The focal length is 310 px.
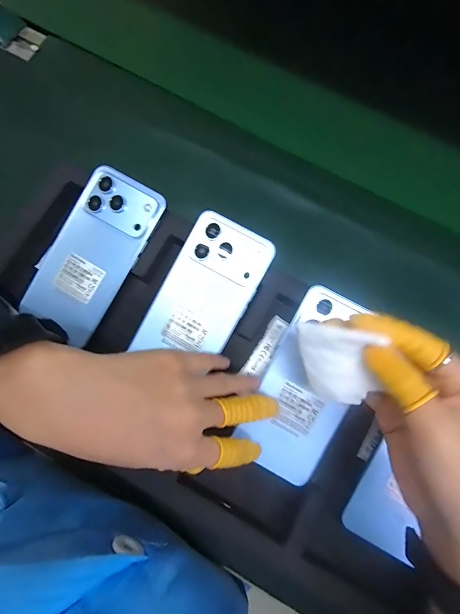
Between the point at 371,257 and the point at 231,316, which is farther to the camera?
the point at 371,257

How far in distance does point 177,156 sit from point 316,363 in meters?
0.283

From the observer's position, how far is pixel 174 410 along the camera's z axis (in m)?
0.186

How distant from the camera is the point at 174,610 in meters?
0.187

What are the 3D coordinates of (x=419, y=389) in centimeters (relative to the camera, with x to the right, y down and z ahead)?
(10.0, 4.4, 16.6)

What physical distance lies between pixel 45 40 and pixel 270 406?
1.586 feet

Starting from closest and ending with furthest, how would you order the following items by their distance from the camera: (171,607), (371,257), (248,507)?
(171,607) → (248,507) → (371,257)

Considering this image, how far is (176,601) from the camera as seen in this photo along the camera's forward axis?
191 mm

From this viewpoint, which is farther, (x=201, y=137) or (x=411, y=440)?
(x=201, y=137)

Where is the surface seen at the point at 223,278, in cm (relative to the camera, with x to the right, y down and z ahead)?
(-0.6, -2.5, 28.1)

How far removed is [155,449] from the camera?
18.4 centimetres

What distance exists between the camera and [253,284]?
0.921 ft

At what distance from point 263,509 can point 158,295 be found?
205mm

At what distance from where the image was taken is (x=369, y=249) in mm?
322

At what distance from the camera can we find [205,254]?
280 mm

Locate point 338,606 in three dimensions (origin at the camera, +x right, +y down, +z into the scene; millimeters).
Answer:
(89, 245, 256)

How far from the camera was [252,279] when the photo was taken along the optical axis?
0.280 metres

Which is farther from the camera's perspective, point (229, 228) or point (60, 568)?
point (229, 228)

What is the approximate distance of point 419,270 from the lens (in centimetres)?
31.6

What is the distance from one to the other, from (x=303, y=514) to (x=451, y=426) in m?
0.162

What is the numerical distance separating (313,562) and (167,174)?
40.1 centimetres

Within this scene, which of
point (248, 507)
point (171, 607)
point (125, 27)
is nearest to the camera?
point (171, 607)

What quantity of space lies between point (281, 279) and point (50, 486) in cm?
27.3
